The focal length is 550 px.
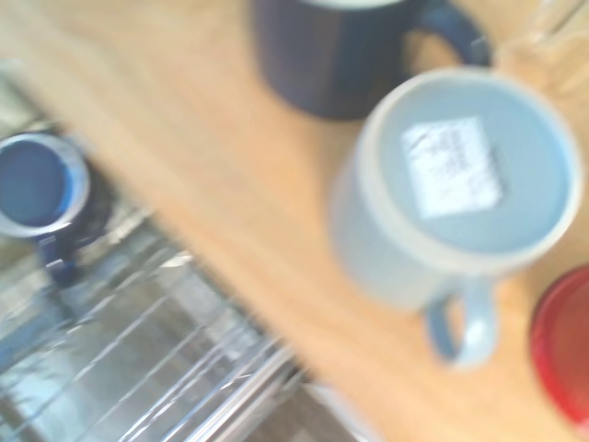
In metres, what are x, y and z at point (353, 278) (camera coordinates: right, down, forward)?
(0.024, 0.026, 0.262)

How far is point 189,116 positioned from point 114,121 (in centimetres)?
3.8

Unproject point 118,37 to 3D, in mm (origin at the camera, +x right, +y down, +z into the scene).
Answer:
(-99, -100, 298)

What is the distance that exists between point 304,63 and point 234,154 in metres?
0.064

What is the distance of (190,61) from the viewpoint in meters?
0.297

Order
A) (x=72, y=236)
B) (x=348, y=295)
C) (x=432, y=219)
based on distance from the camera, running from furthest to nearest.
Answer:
(x=72, y=236)
(x=348, y=295)
(x=432, y=219)

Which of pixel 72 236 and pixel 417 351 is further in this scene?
pixel 72 236

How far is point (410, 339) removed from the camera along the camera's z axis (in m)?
0.268

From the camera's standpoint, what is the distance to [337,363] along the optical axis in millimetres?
265

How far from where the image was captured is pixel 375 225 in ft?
0.664

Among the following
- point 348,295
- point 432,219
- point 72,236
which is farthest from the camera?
point 72,236

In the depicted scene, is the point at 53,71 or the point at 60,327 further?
the point at 60,327

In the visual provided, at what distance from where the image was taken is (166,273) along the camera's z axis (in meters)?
0.549

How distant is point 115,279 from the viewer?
21.32 inches

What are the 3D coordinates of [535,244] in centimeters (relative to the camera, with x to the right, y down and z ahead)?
(8.1, 0.7, 19.3)

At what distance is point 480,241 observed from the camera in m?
0.194

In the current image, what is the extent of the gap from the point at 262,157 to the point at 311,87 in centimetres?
4.6

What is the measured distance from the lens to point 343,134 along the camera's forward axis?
0.961 ft

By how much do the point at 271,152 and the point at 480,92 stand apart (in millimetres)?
117

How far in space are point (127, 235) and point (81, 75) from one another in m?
0.276

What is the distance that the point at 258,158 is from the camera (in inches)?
11.29

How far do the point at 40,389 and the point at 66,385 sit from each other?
0.084 feet
